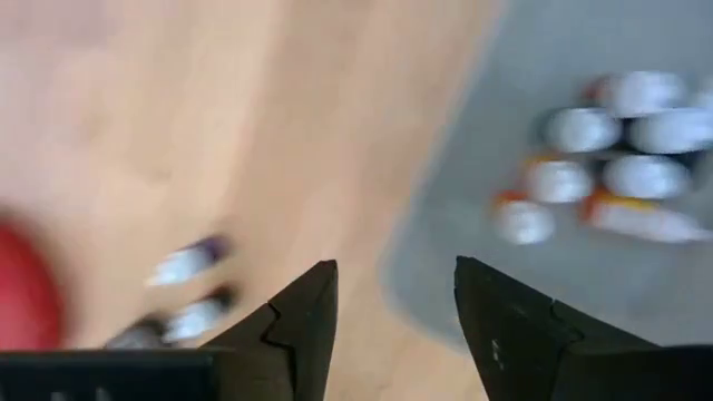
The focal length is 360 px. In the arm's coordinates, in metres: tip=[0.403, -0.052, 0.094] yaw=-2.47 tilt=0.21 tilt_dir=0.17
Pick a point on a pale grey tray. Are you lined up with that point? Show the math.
Pale grey tray: pixel (635, 282)
Spot straight below the gripper: (411, 196)
Gap right in the picture ≈ 0.117 m
Gap up in the picture ≈ -0.041 m
Picture right, in the arm's axes = (cos(yaw), sin(yaw)) = (cos(-2.47), sin(-2.47)) = (-0.783, -0.622)
Picture up, in the arm's axes = (-sin(yaw), cos(yaw)) = (0.622, -0.783)
Move = gap right · picture right + gap up · picture up = 0.117 · (-0.783, -0.622) + (-0.041) · (0.622, -0.783) = (-0.117, -0.041) m
Target = tip + move = (0.403, -0.052) + (-0.117, -0.041) = (0.286, -0.093) m
Length of the move = √((-0.117)² + (-0.041)²) = 0.124 m
Lined up (within 0.02 m)? 0.124 ≥ 0.02, so no
